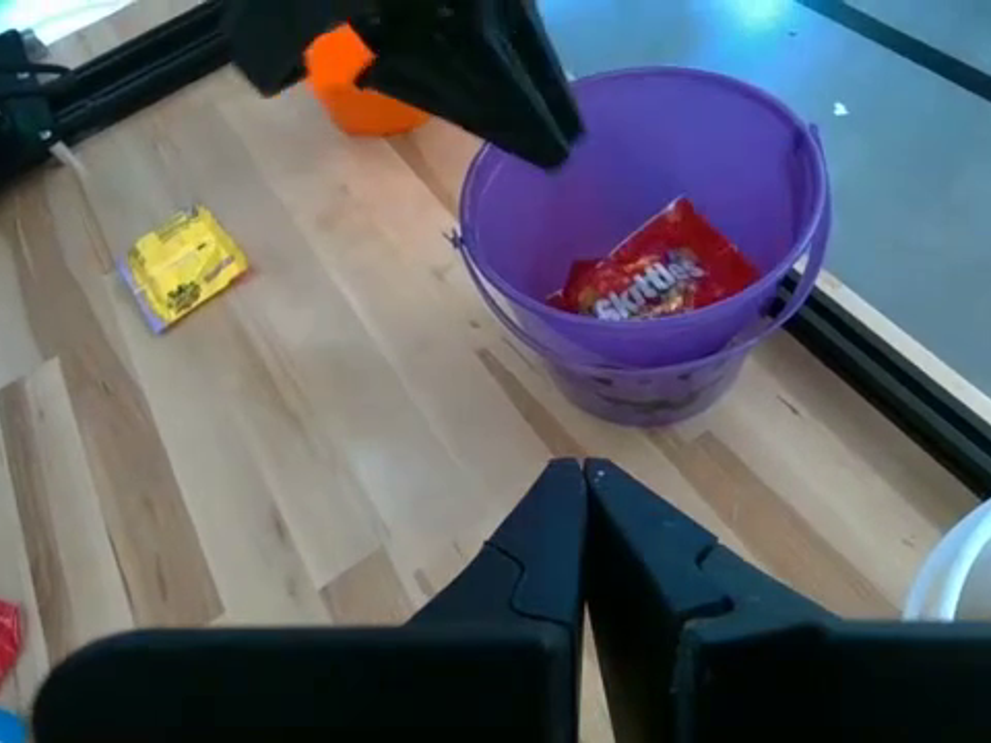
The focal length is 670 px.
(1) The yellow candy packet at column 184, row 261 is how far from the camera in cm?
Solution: It's 45.2 cm away.
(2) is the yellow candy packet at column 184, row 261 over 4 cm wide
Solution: Yep
